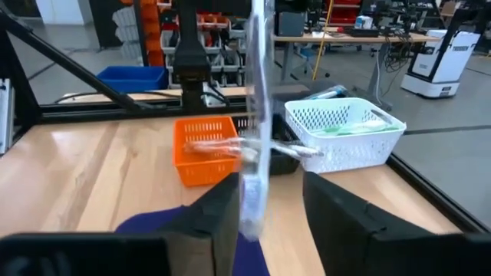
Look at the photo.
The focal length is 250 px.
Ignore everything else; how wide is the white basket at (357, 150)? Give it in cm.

18.9

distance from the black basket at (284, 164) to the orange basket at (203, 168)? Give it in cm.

13.6

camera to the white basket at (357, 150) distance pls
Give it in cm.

43.4

